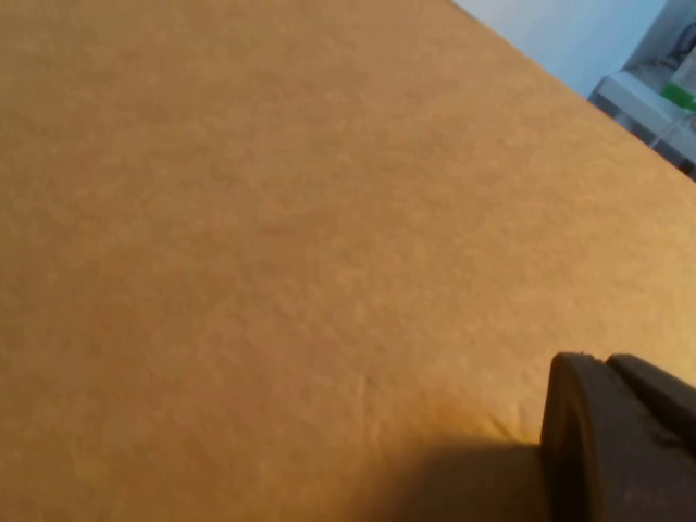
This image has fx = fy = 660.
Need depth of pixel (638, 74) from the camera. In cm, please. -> Looks like 111.4 cm.
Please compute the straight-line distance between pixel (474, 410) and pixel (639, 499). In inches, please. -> approx 2.0 in
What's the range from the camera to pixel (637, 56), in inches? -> Roughly 42.1 in.
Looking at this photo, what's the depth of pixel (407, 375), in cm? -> Approximately 12.4 cm.
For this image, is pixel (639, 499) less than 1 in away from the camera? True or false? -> False.
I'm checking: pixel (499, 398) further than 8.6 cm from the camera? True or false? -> True.
